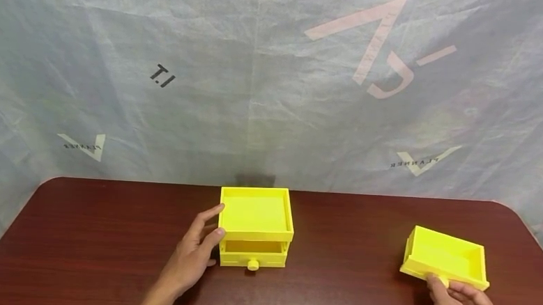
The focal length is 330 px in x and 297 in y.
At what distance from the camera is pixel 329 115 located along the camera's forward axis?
513mm

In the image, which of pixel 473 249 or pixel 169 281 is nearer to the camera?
pixel 169 281

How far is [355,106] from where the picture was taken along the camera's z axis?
506 mm

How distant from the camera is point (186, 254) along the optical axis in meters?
0.441

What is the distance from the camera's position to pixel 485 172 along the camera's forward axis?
0.671 meters

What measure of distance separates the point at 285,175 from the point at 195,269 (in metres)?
0.290

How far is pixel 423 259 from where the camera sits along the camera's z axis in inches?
20.83

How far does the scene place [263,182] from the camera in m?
0.673

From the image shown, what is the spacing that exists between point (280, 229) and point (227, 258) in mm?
119

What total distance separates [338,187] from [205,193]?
28.4 cm

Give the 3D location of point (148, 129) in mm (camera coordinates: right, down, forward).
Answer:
(-204, -42, 539)

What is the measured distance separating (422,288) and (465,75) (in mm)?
378

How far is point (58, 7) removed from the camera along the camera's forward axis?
0.380m

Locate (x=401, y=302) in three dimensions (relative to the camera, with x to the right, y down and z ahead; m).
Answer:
(0.208, 0.268, 0.533)

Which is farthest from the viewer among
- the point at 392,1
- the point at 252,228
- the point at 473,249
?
the point at 473,249

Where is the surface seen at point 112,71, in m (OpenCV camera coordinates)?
(-0.219, -0.125, 0.446)

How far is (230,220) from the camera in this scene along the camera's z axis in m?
0.500

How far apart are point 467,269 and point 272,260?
300mm

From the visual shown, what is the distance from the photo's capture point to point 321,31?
1.391ft

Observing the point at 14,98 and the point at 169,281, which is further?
the point at 14,98

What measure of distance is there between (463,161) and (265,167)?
36.7 cm

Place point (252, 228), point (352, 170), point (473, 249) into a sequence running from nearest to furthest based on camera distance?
point (252, 228) → point (473, 249) → point (352, 170)

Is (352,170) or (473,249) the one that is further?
(352,170)
